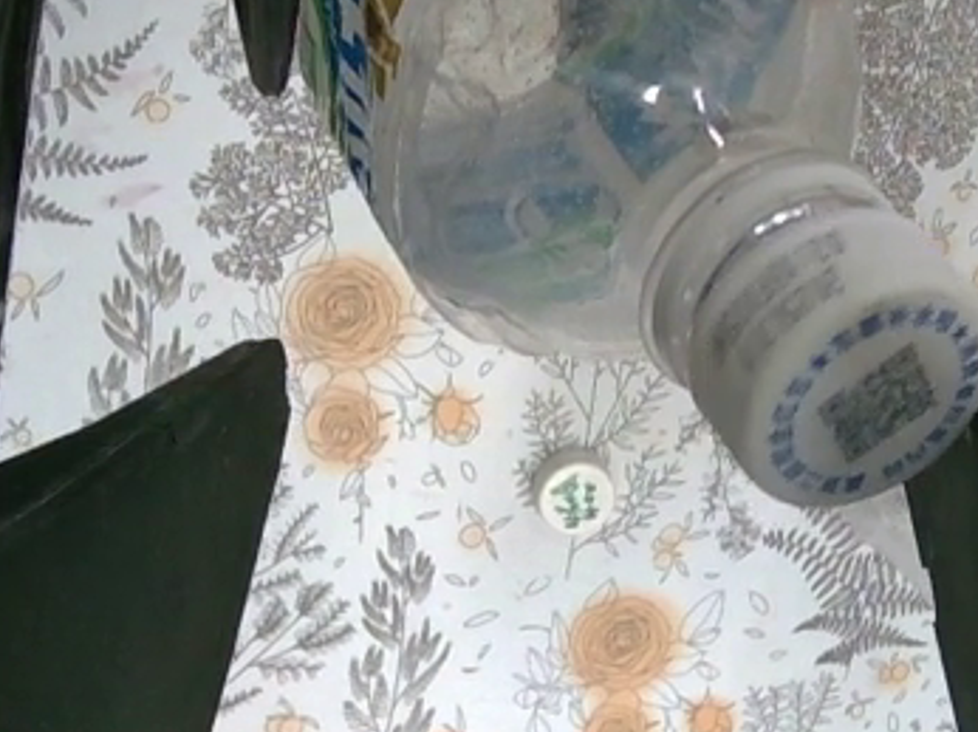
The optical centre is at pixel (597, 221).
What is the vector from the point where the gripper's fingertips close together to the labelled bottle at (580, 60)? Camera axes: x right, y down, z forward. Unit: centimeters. (-0.1, -3.8, -1.6)
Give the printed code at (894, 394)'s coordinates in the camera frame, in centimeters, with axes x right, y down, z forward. (2.9, 1.7, 10.9)
